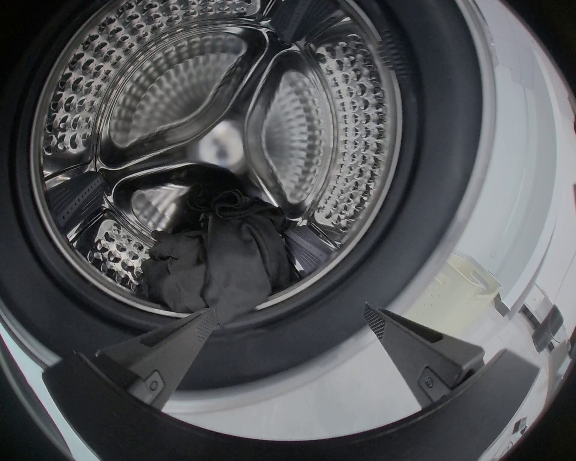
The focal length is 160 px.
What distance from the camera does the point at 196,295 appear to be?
0.13 m

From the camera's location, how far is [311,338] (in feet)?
0.41

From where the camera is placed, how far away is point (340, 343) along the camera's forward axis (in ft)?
0.39

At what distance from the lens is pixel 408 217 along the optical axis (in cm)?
11.7

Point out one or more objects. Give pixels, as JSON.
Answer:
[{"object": "drum", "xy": [179, 89]}]

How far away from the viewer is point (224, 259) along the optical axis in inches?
5.95

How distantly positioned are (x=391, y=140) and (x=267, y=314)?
20.9 centimetres

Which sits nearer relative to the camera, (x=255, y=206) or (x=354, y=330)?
(x=354, y=330)

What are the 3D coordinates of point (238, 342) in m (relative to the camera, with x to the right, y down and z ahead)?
(-0.042, 0.098, 0.116)

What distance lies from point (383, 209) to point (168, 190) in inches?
13.29

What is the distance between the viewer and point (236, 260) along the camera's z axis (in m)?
0.16

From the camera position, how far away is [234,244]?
0.17 m

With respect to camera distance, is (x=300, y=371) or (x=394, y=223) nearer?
(x=300, y=371)

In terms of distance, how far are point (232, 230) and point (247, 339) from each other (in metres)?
0.13

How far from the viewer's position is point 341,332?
121mm

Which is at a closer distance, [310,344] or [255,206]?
[310,344]

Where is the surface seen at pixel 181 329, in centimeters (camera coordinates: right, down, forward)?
(-5.2, 5.0, 6.1)

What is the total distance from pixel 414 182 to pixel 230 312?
200 millimetres
